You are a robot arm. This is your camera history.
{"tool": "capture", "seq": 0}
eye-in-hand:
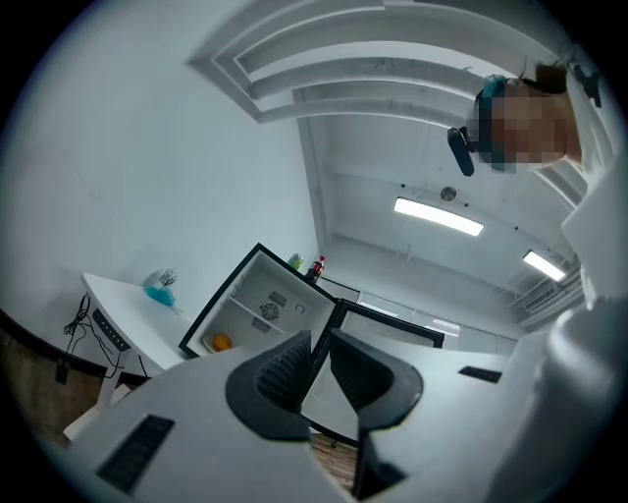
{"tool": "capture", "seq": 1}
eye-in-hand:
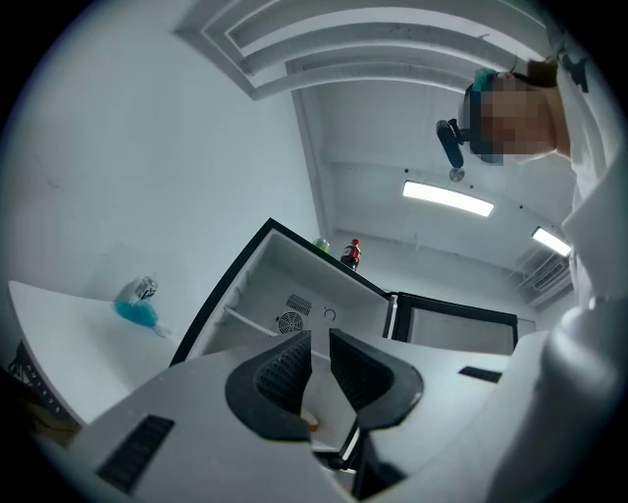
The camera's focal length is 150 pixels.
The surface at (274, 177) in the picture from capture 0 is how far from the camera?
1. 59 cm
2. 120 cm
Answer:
2
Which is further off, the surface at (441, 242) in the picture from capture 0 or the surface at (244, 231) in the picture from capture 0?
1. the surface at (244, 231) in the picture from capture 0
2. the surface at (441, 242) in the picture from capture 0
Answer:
2
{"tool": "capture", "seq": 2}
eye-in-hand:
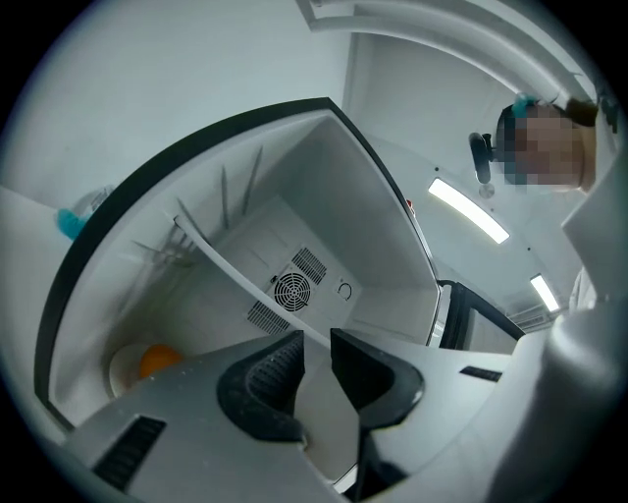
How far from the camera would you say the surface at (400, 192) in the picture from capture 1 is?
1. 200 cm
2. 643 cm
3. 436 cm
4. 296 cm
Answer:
1
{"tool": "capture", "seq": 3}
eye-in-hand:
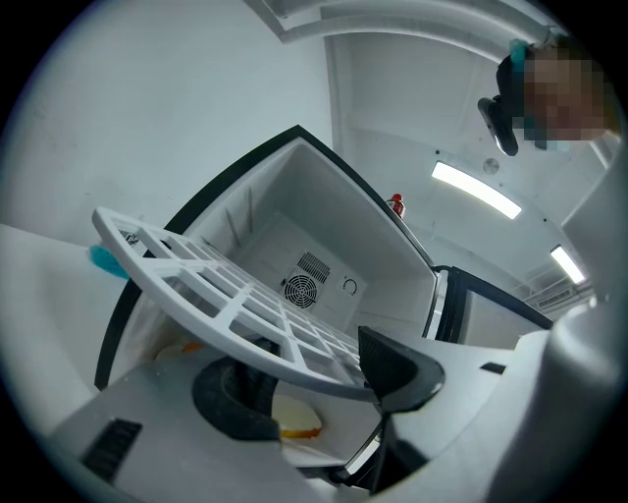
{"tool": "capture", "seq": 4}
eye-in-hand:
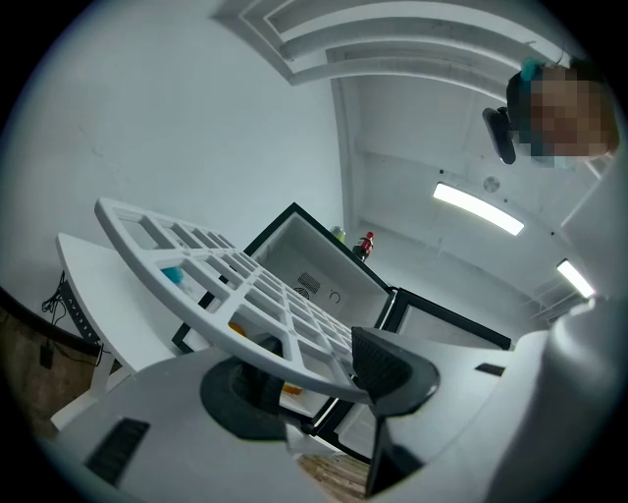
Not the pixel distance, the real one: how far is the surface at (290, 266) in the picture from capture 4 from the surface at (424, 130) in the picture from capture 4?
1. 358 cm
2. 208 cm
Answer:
2
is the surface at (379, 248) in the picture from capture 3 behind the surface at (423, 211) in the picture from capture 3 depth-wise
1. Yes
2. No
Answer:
2
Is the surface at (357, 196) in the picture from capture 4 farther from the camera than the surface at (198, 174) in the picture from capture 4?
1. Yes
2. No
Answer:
1
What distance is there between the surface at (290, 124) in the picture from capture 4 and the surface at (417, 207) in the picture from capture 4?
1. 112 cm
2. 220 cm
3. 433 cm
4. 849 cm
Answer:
2
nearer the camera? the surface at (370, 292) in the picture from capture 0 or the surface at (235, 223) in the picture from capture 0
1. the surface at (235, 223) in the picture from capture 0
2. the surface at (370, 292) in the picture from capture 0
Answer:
1
